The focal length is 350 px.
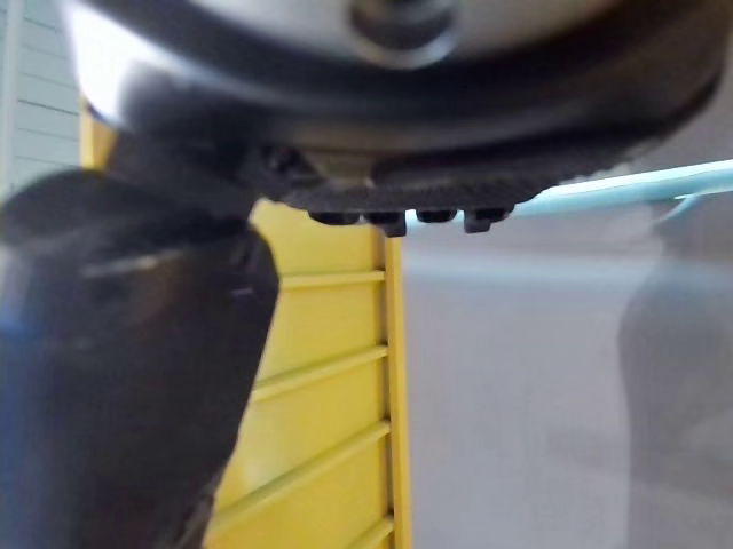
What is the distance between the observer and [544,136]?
5.2 centimetres

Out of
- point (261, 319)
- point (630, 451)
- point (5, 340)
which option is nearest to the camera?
point (5, 340)

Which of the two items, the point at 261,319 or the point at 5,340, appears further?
the point at 261,319

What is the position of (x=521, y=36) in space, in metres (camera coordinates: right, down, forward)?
(0.019, -0.033, 0.045)

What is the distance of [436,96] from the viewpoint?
0.158ft

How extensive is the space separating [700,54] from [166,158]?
0.260 feet

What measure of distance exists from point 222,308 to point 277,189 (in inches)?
0.86

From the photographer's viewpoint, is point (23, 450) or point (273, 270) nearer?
point (23, 450)

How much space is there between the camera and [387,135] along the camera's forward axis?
52 mm

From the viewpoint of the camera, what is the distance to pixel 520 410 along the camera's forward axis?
2.547 feet

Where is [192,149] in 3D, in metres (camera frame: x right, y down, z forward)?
(-0.026, -0.020, 0.050)

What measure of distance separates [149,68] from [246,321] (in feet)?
0.126

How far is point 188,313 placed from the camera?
0.048m

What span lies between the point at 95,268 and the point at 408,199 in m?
0.050

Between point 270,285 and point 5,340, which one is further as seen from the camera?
point 270,285

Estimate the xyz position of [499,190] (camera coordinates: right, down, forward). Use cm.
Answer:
(2.4, -1.8, 6.6)

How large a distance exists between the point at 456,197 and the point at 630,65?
3.2 centimetres

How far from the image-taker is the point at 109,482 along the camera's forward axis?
0.043 m

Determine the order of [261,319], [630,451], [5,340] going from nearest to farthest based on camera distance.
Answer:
[5,340], [261,319], [630,451]

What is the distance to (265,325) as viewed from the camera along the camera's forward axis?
63mm

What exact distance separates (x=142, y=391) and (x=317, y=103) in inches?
1.72

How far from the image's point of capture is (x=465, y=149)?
54 mm

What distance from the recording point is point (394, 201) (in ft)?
0.223
